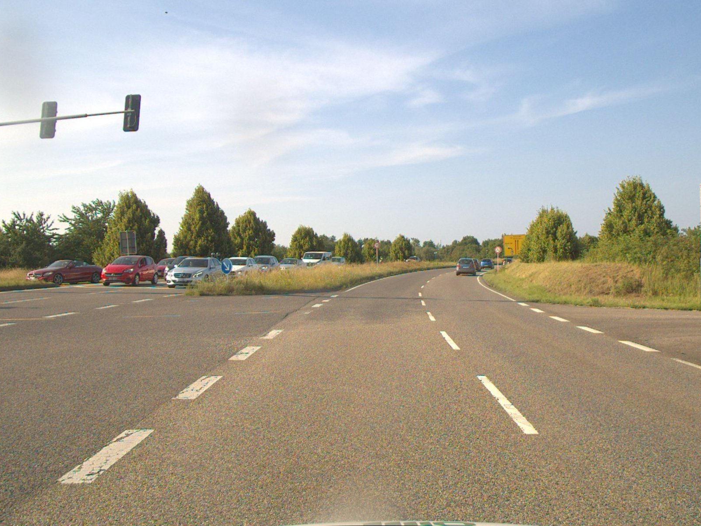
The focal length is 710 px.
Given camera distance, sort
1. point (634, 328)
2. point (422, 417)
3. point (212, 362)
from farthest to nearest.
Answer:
point (634, 328) > point (212, 362) > point (422, 417)

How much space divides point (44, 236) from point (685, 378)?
78.6 metres

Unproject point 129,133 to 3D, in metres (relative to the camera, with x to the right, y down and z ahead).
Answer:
(-8.57, -4.82, 27.87)

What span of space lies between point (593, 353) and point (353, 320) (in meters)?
7.11

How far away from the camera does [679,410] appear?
732 centimetres

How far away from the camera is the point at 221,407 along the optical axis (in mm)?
7357

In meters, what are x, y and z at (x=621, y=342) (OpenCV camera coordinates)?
(5.34, 1.49, 13.70)

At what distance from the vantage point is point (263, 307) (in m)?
22.1

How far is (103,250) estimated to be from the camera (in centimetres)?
6908

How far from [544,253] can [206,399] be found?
55.9 m

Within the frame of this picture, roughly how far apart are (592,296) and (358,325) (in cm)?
1640

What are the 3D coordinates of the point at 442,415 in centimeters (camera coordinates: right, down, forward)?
(91, 144, 695)

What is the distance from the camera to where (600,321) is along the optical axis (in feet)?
60.3

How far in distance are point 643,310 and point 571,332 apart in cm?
771

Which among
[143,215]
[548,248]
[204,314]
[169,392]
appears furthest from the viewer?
[143,215]

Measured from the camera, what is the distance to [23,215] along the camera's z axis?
76.5m

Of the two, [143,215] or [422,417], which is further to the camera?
[143,215]

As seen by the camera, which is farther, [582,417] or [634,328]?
[634,328]

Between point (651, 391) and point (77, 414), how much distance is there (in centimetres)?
641

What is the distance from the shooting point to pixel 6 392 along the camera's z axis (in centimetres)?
811

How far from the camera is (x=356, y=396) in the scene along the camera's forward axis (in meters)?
7.99

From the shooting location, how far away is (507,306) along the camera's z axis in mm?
24092

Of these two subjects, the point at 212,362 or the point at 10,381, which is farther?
the point at 212,362
